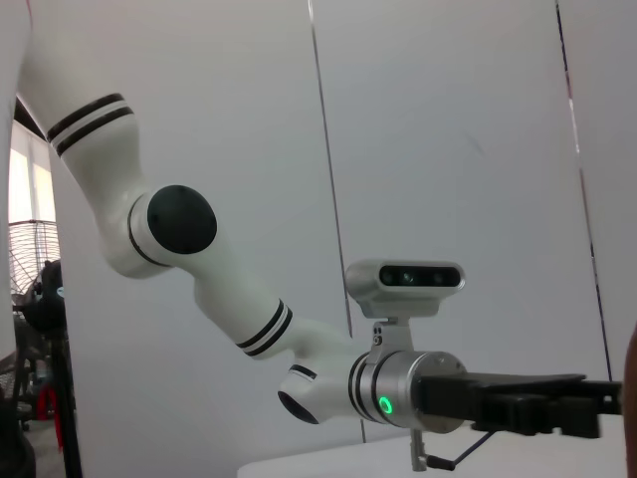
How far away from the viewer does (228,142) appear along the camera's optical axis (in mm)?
861

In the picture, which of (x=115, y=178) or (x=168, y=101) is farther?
(x=168, y=101)

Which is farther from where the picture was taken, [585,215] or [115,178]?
[585,215]

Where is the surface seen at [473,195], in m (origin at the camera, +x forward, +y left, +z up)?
(0.887, -0.217, 0.066)

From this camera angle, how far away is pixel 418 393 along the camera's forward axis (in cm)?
43.6

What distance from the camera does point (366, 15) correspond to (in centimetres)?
88.0

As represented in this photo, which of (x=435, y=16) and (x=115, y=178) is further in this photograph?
(x=435, y=16)

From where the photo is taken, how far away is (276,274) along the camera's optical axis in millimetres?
862

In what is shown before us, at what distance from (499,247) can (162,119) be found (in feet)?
1.700

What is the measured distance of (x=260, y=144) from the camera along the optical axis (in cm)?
86.5

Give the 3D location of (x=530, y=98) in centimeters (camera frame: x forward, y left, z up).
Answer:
(89.5, -30.2, 21.0)

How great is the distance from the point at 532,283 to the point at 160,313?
0.540 m

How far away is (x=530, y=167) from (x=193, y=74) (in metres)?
0.508

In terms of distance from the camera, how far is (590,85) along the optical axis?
0.874 m

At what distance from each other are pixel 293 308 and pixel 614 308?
46.9cm

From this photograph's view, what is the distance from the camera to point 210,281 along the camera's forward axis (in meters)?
0.512

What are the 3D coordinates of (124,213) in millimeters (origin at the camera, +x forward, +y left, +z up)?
(496, 164, 22)

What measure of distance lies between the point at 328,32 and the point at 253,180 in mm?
241

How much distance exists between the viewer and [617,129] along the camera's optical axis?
869mm

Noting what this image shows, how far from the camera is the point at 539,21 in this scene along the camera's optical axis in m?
0.897

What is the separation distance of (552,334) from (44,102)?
735 mm
